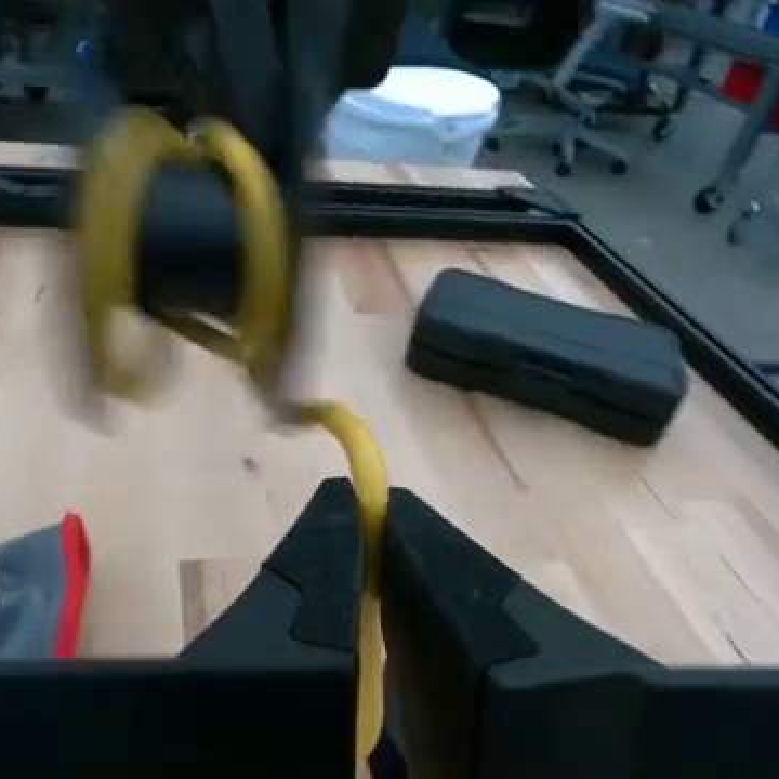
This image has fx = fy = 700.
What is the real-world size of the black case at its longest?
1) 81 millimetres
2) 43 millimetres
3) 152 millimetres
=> 3)
